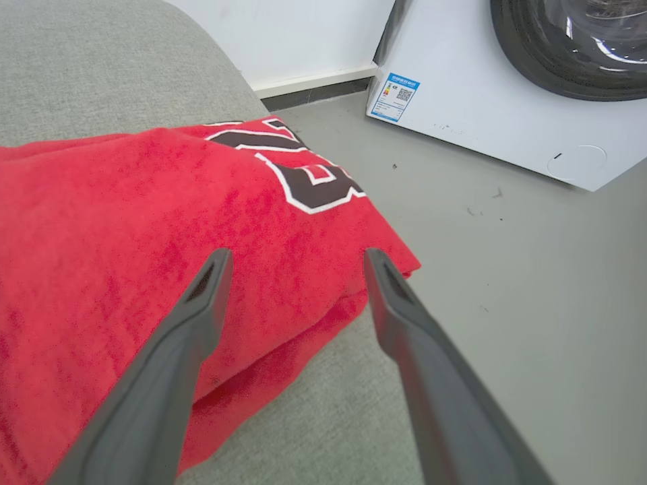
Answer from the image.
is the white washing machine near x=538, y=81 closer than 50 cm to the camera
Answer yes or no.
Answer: no
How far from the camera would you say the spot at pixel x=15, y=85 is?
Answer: 0.180 m
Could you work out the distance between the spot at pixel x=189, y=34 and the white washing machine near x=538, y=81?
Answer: 0.703 m
